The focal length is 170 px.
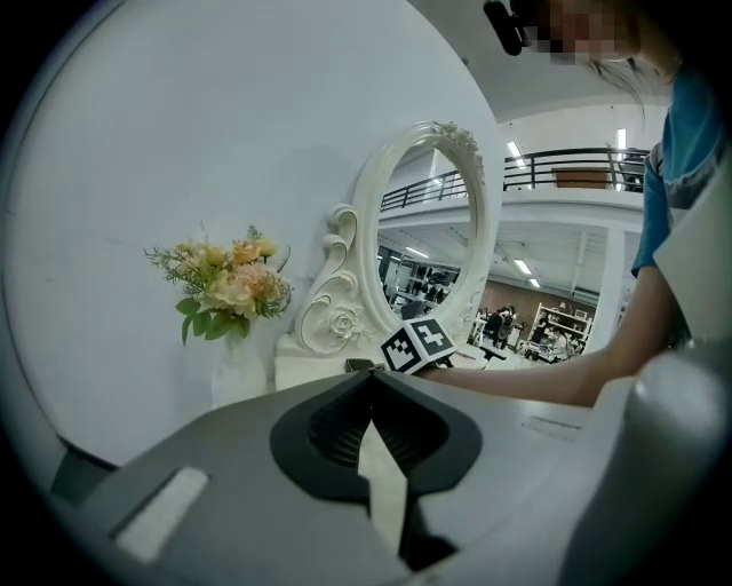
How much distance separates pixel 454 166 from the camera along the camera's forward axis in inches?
18.59

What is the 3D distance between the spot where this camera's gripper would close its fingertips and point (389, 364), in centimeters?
12.9

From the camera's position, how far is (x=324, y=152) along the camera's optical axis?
0.938 feet

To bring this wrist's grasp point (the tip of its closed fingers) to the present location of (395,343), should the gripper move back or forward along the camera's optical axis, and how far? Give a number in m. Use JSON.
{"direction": "forward", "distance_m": 0.119}

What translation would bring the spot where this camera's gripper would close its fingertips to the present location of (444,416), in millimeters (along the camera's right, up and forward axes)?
(22, 3, -54)

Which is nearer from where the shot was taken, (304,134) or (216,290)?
(216,290)

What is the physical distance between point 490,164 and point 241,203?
903 millimetres

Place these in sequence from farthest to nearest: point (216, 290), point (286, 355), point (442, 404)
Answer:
1. point (286, 355)
2. point (216, 290)
3. point (442, 404)

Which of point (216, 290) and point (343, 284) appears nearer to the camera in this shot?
point (216, 290)

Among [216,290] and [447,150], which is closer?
[216,290]

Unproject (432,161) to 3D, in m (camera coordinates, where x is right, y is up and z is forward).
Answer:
(0.192, 0.382, 0.430)

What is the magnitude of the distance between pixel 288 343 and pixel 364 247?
252mm

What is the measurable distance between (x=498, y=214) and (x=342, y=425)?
99.0 cm

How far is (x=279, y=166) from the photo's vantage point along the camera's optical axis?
258 millimetres

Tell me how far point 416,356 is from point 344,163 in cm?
37.8

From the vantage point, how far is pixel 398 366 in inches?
8.49

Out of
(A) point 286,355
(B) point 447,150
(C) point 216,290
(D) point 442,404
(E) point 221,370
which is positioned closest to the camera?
(D) point 442,404

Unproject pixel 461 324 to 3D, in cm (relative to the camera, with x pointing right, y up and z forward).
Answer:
(36.3, -13.7, 62.1)

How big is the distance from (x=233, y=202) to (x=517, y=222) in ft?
10.25

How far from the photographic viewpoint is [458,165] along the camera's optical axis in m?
0.47

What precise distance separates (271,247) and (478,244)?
0.68 m

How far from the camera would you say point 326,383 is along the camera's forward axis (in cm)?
8.7

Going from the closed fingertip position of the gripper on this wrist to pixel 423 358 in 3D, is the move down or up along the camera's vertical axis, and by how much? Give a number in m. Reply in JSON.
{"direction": "down", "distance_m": 0.030}

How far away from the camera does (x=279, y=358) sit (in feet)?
1.04

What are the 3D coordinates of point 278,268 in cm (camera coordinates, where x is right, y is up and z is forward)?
(-15.4, 3.6, 27.5)

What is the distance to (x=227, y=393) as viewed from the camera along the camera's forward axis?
0.675 feet

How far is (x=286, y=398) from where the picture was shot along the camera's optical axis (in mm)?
70
